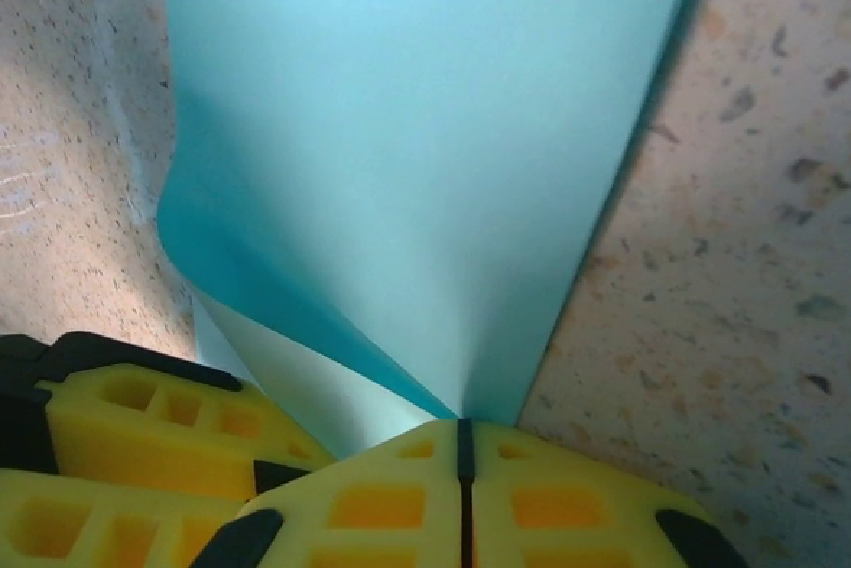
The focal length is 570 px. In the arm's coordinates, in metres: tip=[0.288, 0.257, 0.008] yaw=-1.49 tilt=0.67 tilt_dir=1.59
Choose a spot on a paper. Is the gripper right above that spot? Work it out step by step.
Paper: pixel (416, 67)
Going straight down, the gripper lands at: (474, 442)
Offset right in the picture ≈ -0.008 m
Offset up in the picture ≈ 0.060 m
Picture right, in the arm's axes = (cos(yaw), sin(yaw)) = (cos(-1.49), sin(-1.49)) = (0.081, -0.997)
Picture up, in the arm's axes = (-sin(yaw), cos(yaw)) = (0.997, 0.081)
Move = offset right × picture right + offset up × picture up = -0.008 × (0.081, -0.997) + 0.060 × (0.997, 0.081) = (0.059, 0.013) m
New position = tip + move = (0.288, 0.257) + (0.059, 0.013) = (0.347, 0.270) m
Distance to move = √(0.059² + 0.013²) = 0.060 m
Lined up (within 0.02 m)? 0.060 ≥ 0.02, so no
